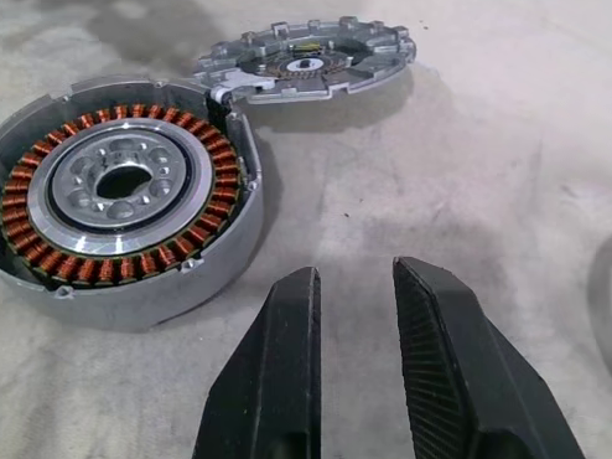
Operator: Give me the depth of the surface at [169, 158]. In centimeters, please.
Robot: Approx. 16 cm
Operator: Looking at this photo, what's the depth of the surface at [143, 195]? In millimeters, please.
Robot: Approx. 153 mm
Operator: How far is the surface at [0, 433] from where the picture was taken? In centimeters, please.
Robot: Approx. 13 cm
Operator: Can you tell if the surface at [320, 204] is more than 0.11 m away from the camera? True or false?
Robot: True
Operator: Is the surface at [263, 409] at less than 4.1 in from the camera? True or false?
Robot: True
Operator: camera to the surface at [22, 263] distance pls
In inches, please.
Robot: Approx. 6 in
